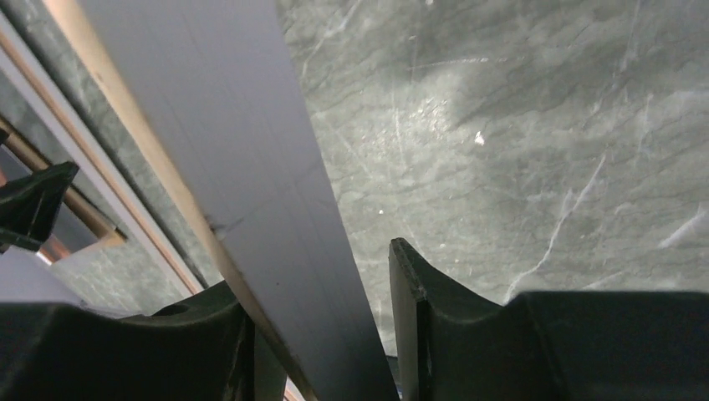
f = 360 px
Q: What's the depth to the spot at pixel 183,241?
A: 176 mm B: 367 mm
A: B
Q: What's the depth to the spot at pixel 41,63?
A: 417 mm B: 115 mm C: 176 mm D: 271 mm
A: D
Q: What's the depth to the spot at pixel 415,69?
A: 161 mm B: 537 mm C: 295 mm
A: A
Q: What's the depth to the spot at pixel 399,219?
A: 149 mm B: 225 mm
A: B
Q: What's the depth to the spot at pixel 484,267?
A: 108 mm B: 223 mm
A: B
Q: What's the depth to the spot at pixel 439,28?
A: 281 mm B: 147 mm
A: B
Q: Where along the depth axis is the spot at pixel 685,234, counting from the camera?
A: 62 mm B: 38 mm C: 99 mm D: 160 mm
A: D
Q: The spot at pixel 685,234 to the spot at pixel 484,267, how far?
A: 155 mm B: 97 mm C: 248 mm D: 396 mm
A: B
